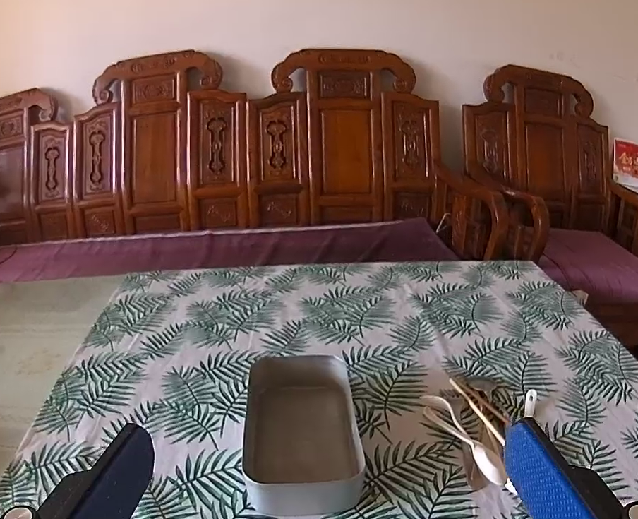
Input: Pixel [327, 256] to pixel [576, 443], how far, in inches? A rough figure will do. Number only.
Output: 36
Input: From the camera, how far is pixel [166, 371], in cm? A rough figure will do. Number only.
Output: 60
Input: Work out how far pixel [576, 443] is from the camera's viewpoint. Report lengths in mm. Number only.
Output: 442
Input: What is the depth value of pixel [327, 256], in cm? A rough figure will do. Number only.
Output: 128
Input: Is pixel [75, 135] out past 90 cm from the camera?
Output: yes
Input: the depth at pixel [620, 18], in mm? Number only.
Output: 1382
